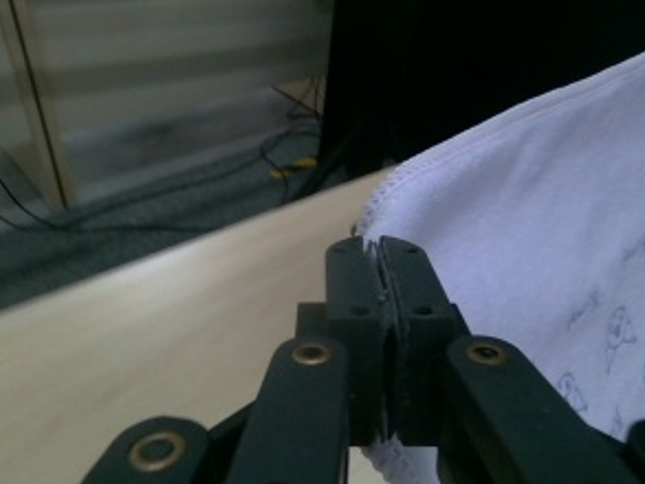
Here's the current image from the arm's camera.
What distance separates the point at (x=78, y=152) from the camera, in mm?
About 1669 millimetres.
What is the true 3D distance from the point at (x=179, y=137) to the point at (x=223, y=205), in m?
The distance is about 0.470 metres.
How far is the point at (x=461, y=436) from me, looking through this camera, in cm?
Approximately 6.8 centimetres.
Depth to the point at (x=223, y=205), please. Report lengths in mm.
The point at (x=223, y=205) sits about 1579 millimetres away.
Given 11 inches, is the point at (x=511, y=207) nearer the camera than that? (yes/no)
Yes
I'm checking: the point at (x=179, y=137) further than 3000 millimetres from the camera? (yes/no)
No
